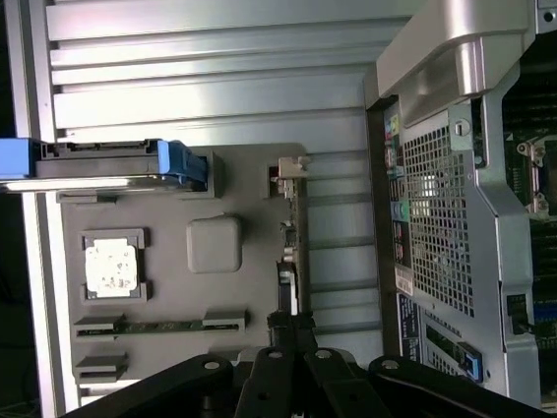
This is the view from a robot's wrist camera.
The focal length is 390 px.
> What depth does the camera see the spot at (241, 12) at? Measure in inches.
13.7in
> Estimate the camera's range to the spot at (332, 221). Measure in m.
0.357m
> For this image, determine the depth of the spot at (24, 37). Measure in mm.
346mm
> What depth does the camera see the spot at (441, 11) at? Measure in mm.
197mm
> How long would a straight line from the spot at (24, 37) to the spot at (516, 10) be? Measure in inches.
15.3in
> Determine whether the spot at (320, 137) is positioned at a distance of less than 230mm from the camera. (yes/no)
No
